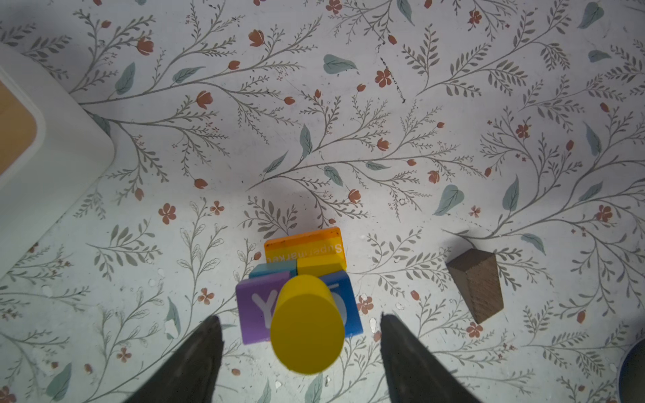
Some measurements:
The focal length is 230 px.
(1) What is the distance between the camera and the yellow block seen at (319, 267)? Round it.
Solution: 14 cm
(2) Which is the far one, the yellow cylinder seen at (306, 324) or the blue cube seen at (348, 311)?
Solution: the blue cube
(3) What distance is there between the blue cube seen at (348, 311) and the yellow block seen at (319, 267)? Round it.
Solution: 3 cm
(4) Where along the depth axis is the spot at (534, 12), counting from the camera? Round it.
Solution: 22 cm
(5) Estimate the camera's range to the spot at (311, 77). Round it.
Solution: 22 cm
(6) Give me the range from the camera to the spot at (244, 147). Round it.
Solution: 21 cm
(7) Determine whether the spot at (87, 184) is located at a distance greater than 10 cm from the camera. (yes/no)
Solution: yes
